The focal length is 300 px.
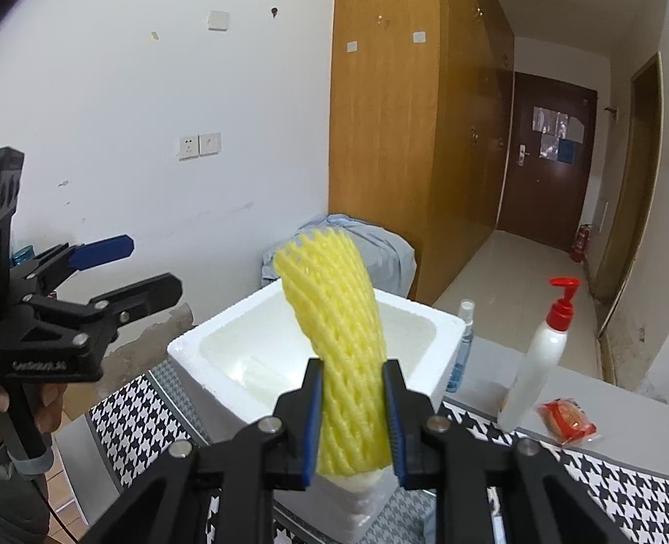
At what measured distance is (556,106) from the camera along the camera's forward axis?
2307mm

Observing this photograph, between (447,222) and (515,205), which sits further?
(515,205)

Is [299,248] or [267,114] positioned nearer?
[299,248]

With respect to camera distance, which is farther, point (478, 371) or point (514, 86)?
point (514, 86)

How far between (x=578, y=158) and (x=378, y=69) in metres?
2.802

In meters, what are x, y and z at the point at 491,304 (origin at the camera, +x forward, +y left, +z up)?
(1.886, -1.094, -0.219)

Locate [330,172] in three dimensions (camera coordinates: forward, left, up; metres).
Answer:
(1.591, 0.024, 0.547)

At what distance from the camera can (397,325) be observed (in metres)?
0.259

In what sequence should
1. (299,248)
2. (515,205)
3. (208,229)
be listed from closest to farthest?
(299,248) < (208,229) < (515,205)

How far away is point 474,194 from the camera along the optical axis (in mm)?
2030

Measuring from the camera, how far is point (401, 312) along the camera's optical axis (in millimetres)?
253

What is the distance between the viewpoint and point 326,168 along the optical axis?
1.576 m

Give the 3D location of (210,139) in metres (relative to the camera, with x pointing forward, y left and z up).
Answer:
(1.003, 0.479, 0.510)

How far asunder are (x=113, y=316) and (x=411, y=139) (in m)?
1.366

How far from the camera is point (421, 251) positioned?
1.432m

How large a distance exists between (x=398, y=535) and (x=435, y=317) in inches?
8.33

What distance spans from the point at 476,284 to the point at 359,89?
164.0cm

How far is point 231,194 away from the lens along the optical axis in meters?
1.171

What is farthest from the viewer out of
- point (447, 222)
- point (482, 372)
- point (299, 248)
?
point (447, 222)

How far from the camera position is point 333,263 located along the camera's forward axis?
5.30 inches

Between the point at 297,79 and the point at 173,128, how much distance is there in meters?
0.642

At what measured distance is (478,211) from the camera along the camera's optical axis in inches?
89.56

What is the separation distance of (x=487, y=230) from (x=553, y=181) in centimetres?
112.1
